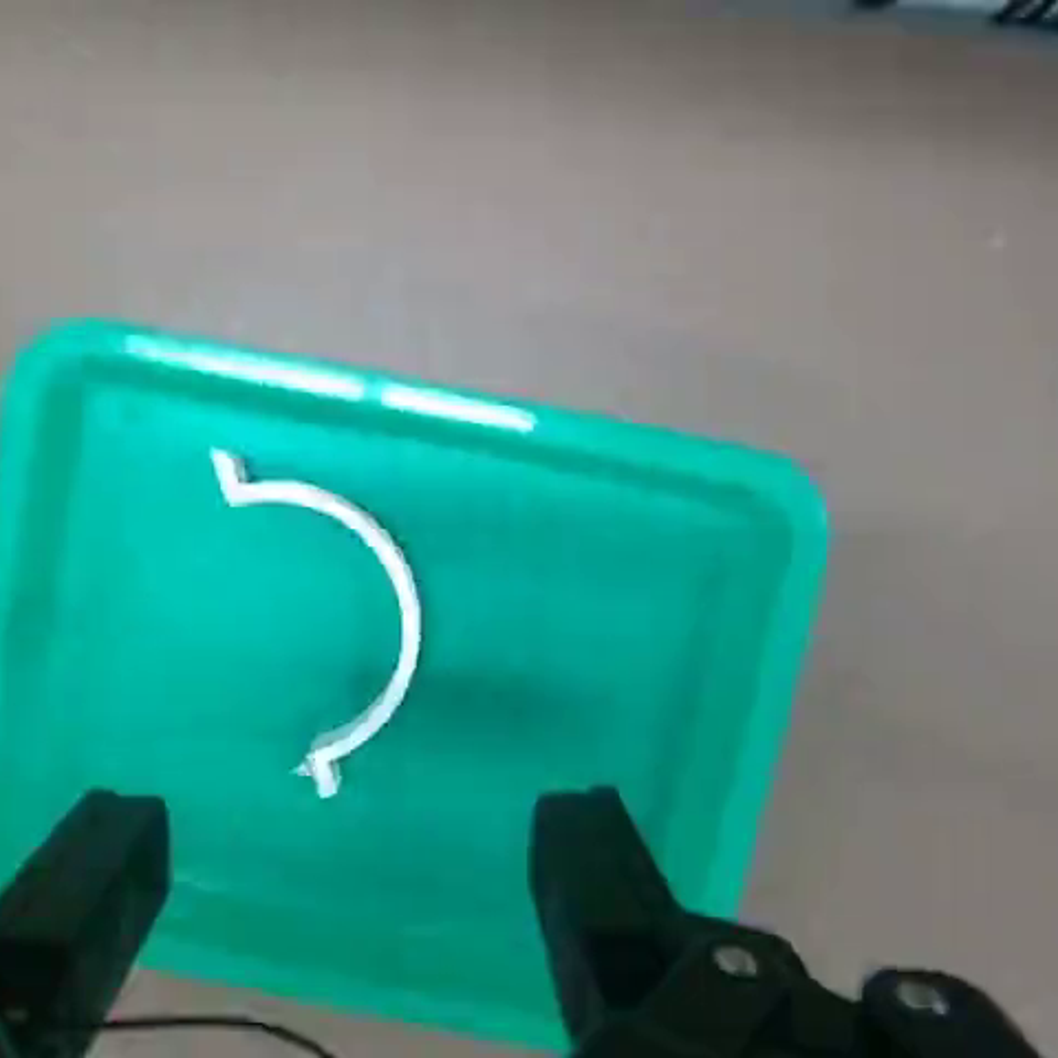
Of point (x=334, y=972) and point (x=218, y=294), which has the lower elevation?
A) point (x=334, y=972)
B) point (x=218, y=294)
B) point (x=218, y=294)
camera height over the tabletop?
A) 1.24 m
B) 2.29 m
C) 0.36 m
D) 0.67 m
C) 0.36 m
